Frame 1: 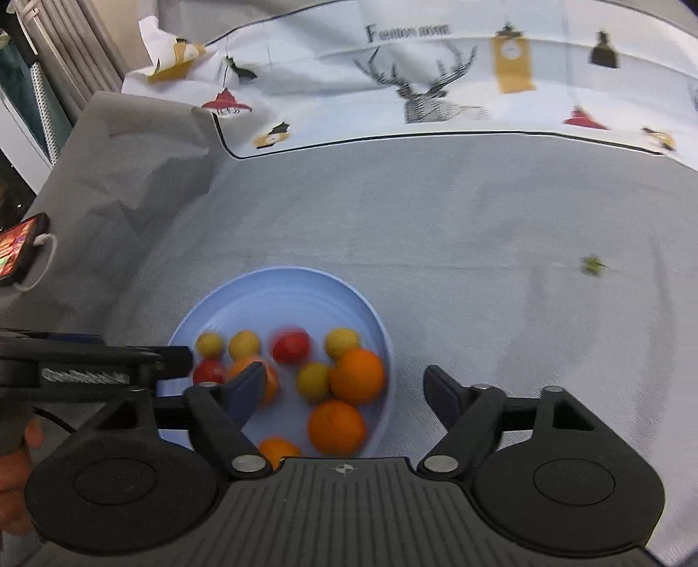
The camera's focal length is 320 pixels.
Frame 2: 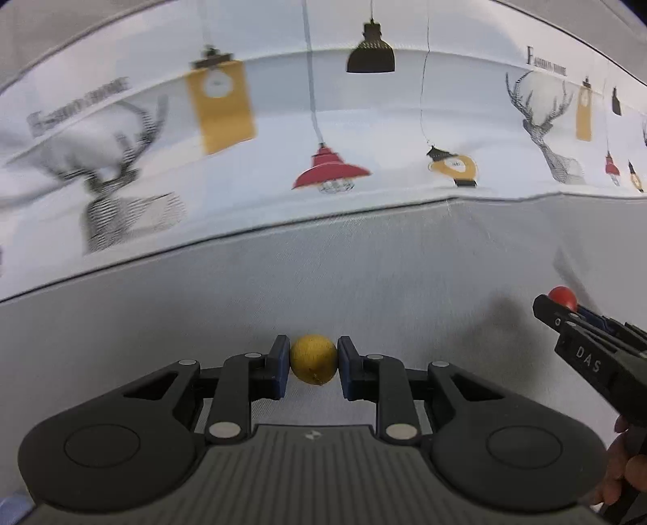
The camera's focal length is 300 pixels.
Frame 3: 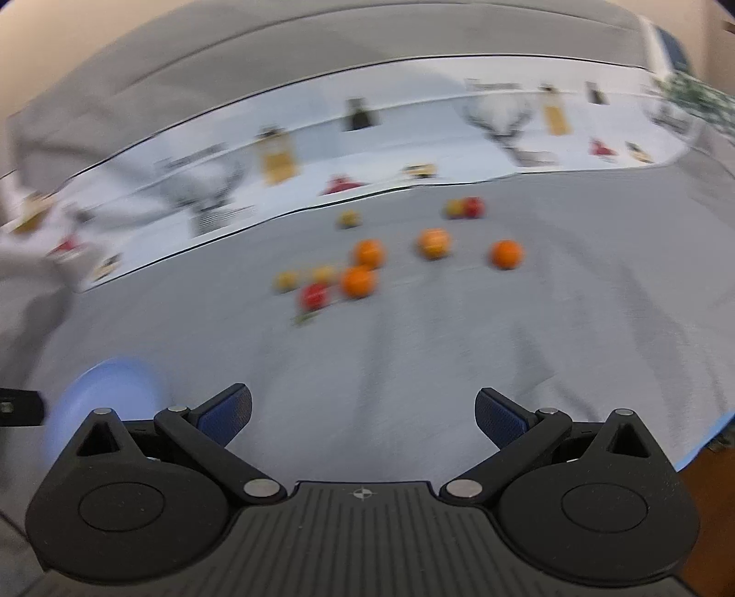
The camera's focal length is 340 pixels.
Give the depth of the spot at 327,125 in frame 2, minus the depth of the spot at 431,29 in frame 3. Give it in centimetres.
-17.8 cm
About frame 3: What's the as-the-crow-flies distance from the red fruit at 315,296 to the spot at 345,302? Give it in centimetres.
3.5 cm
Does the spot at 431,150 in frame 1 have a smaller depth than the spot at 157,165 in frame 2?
no
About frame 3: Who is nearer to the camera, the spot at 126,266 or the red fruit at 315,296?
the red fruit at 315,296
